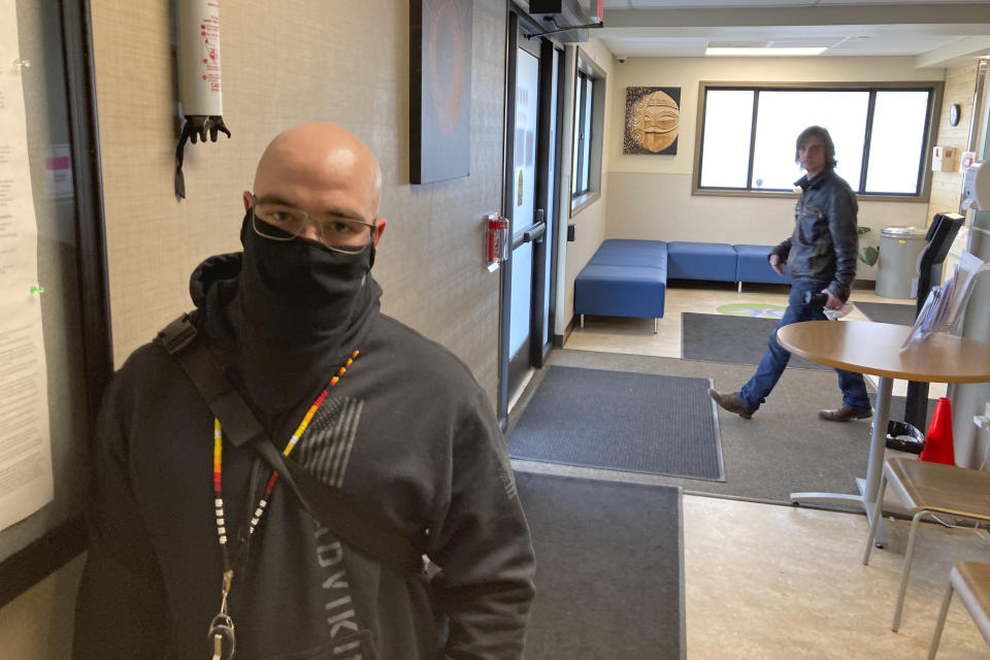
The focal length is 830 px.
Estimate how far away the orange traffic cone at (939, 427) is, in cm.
325.6
